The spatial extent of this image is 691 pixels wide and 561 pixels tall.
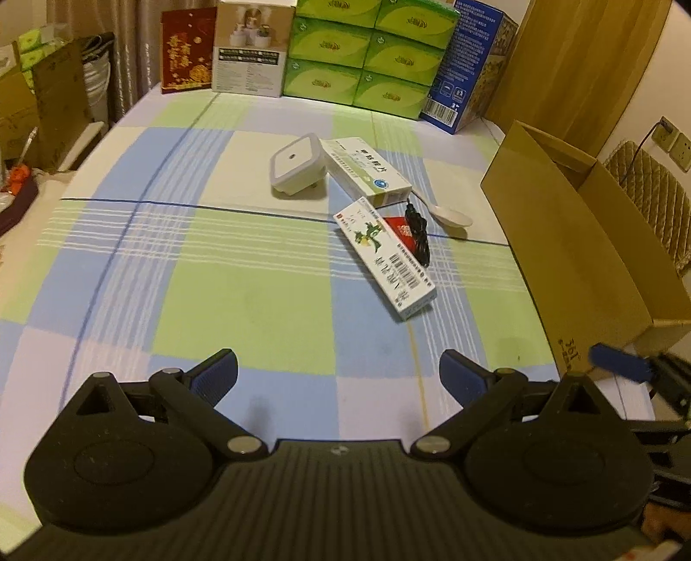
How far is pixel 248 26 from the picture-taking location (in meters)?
0.399

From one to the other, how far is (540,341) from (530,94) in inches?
26.64

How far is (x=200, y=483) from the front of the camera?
0.151 ft

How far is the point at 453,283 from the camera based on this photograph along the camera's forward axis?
330mm

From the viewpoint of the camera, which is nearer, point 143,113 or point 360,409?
point 360,409

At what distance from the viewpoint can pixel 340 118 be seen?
1.655ft

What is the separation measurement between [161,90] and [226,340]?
0.506m

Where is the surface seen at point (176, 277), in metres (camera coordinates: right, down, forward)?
(-0.146, 0.002, 0.264)

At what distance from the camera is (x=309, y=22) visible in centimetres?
40.4

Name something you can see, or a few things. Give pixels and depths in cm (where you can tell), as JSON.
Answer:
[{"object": "blue milk carton", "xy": [469, 65], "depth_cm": 45.8}, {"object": "white square plug adapter", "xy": [296, 166], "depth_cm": 32.9}, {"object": "coiled black cable", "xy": [418, 233]}, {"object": "red packet", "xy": [188, 50], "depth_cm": 41.2}, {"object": "white product box", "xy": [251, 50], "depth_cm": 43.5}, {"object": "chair", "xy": [648, 190]}]

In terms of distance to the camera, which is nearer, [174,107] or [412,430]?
[412,430]

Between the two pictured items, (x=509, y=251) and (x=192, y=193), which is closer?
(x=192, y=193)

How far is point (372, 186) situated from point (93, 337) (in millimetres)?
324

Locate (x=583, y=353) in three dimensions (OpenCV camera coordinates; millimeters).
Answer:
(243, 79, 248)

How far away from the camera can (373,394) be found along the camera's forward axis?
0.777ft

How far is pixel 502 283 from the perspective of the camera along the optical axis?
346mm

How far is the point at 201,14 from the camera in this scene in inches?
14.39

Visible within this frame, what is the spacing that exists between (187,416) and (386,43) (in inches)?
22.66
